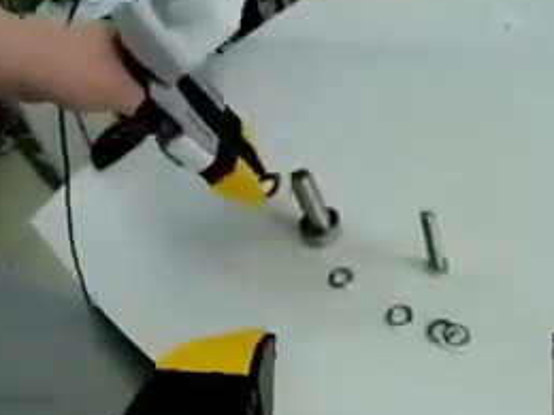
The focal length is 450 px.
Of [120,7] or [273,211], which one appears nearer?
[120,7]

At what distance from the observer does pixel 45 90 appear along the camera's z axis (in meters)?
0.27

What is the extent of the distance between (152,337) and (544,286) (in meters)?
0.31

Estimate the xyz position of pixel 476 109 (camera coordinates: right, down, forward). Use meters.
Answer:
(0.206, -0.101, 0.428)

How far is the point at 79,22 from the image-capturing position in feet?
0.90

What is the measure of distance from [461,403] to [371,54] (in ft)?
1.61

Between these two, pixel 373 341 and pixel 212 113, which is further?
pixel 212 113

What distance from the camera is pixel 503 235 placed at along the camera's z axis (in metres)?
0.31

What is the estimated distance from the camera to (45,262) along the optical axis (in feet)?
1.73

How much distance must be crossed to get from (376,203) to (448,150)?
9.1cm

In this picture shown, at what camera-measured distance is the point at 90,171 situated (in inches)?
25.36

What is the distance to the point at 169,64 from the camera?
271 mm

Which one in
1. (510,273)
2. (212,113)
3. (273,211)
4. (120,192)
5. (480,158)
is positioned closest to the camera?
(510,273)

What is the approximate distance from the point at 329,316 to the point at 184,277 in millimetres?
150

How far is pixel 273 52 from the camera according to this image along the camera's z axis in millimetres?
716

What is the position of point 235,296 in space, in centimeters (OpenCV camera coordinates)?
(-3.6, 7.4, 37.1)

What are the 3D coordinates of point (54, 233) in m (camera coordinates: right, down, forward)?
(-0.304, 0.044, 0.557)

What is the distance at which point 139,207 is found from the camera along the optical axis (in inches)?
20.59

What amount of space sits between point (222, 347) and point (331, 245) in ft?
0.90

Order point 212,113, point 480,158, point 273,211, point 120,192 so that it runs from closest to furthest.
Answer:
point 212,113 → point 480,158 → point 273,211 → point 120,192

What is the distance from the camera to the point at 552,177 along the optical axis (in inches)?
12.83

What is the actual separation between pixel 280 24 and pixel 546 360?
2.476 feet

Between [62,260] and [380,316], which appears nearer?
[380,316]
